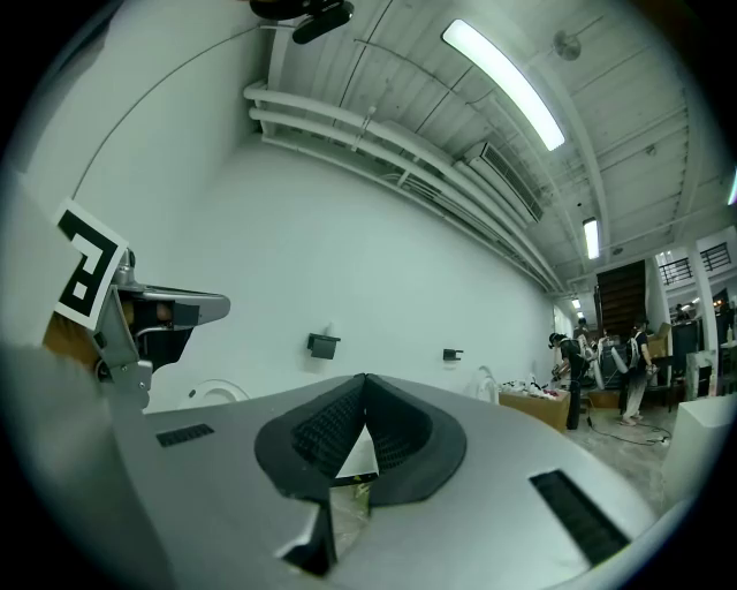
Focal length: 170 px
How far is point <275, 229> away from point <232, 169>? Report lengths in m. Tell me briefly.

My estimate is 0.75 meters.

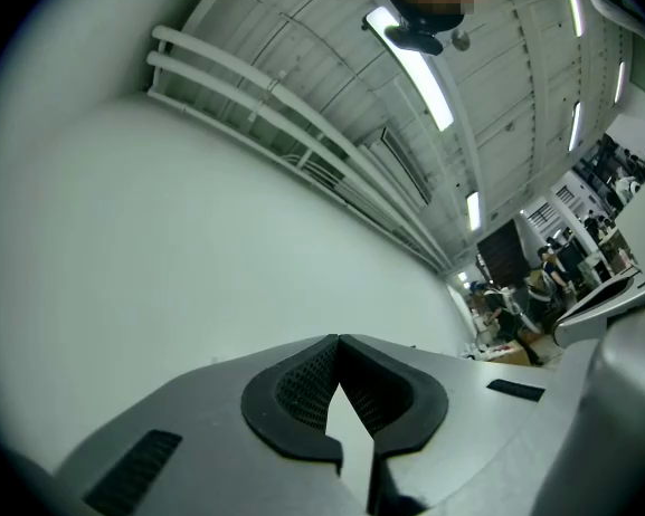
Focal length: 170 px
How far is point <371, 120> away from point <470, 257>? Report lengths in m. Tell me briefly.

My estimate is 4.33 meters.

